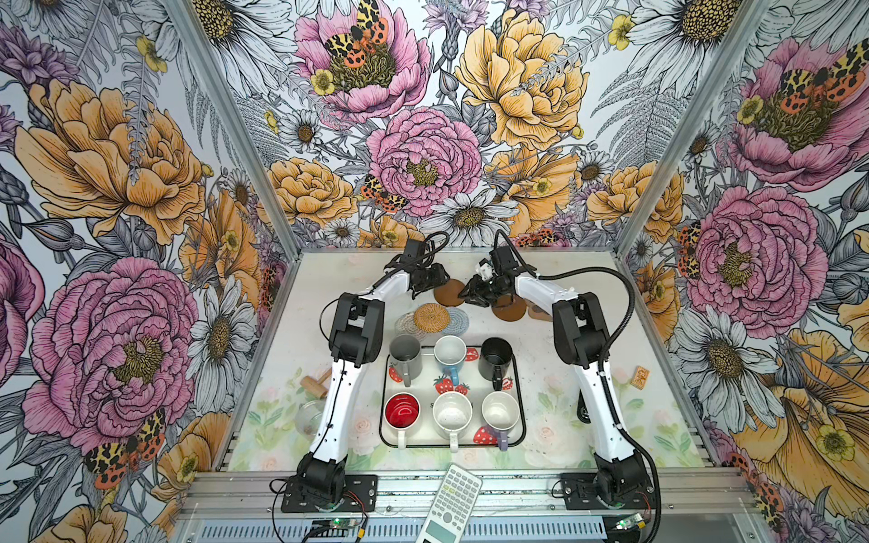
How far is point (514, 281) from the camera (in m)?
0.85
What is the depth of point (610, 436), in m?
0.66
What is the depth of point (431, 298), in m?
1.10
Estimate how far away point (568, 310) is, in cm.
66.9
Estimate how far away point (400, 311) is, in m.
1.07
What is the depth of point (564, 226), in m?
1.22
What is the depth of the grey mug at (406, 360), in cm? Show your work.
Real size ≈ 13.0 cm
Opposite edges: (406, 333), (406, 386)
Size in the image = 386 - 333 = 53 px
Focal length ≈ 340 px
Distance = focal length * real size / size in the image = 340 * 13.0 / 53 = 83.4 cm
